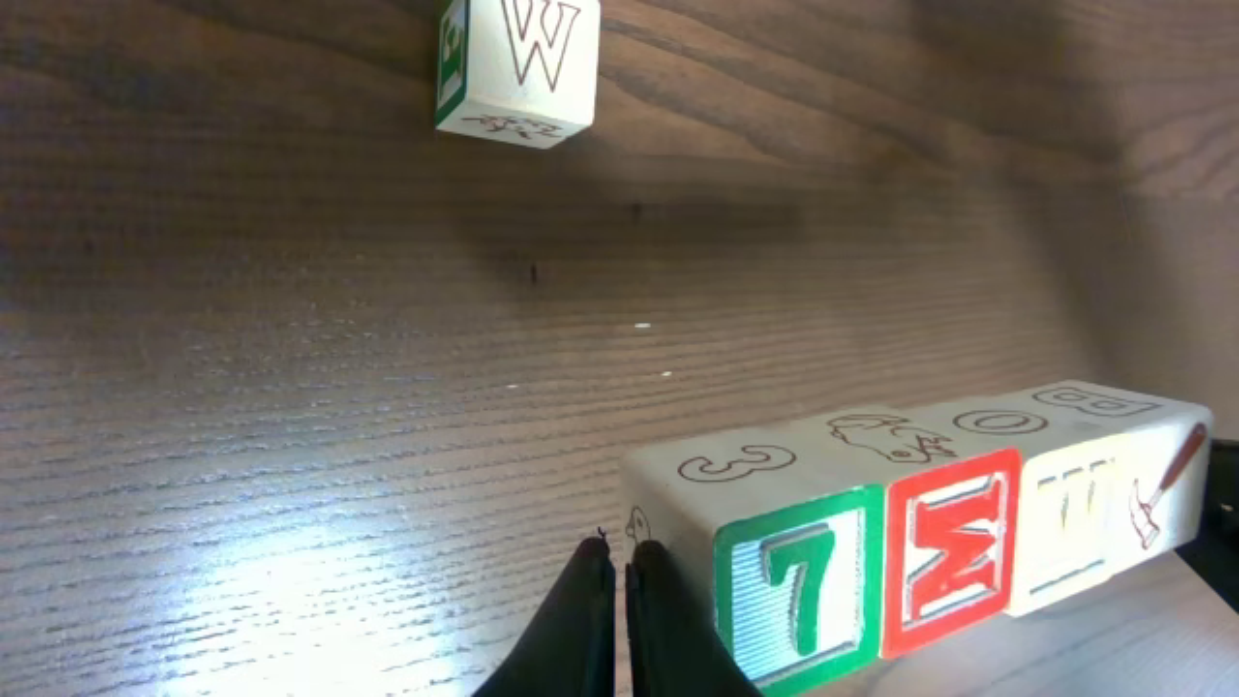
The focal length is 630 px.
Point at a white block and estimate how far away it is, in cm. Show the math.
Position in the image: (517, 45)
Edges: (438, 74), (595, 74)
Size in the image = 595 - 438 = 157 px
True size: about 3.7 cm
Depth = focal length * true size / size in the image = 630 * 3.7 / 157 = 14.8 cm
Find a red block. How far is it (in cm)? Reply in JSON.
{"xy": [953, 504], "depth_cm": 9.4}
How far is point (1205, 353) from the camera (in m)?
0.42
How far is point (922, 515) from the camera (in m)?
0.09
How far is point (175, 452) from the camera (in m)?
0.14
